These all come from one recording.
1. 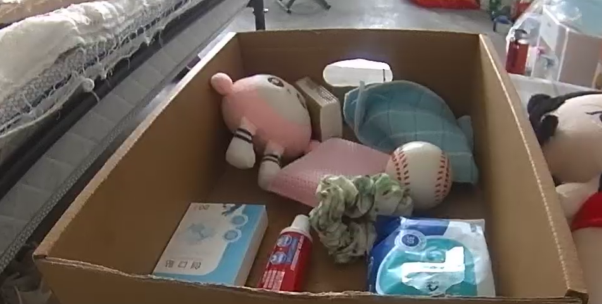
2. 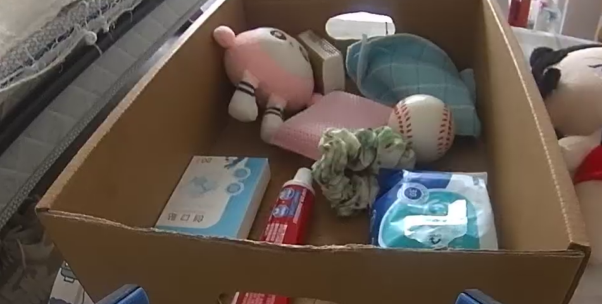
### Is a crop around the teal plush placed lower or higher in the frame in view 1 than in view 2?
lower

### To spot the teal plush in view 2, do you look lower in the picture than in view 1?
no

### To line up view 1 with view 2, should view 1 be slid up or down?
up

